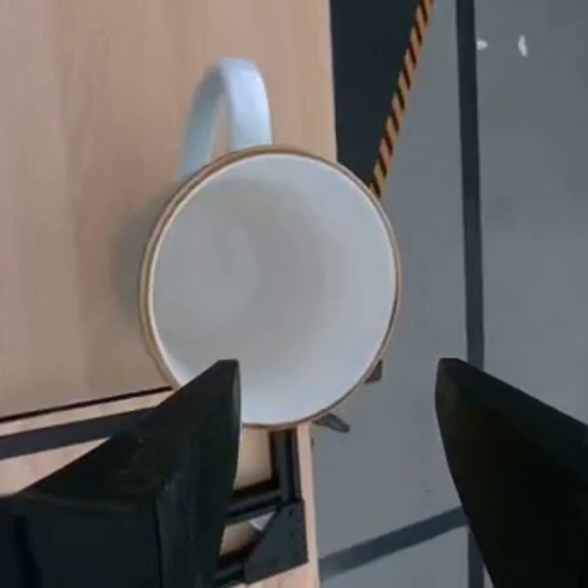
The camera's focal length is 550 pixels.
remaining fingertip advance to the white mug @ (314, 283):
100 mm
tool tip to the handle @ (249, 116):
104 mm
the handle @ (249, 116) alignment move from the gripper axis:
24 mm to the left / 43 mm up
